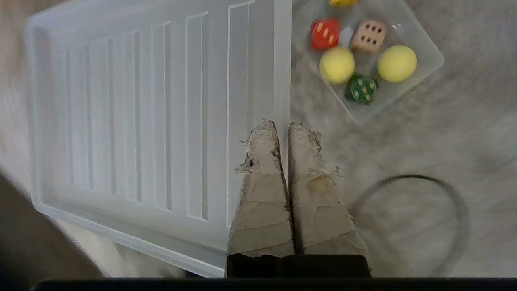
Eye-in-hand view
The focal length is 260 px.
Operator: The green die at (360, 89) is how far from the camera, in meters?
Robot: 0.496m
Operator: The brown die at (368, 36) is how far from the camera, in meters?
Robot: 0.476m
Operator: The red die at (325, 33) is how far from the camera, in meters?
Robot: 0.488m
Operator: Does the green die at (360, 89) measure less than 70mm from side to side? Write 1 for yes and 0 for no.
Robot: 1
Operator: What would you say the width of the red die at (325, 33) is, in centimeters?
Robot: 5.2cm
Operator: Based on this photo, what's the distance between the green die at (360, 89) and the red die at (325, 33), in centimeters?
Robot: 12.6cm
